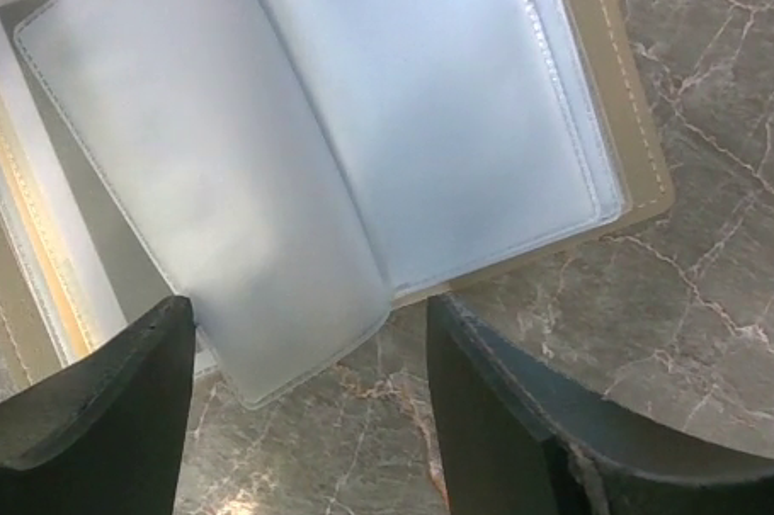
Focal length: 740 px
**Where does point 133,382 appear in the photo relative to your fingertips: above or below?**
Below.

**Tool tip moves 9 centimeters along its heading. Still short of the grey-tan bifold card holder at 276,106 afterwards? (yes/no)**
No.

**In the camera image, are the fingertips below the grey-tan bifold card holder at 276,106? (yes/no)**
Yes.

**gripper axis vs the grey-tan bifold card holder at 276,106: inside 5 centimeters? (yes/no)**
Yes.

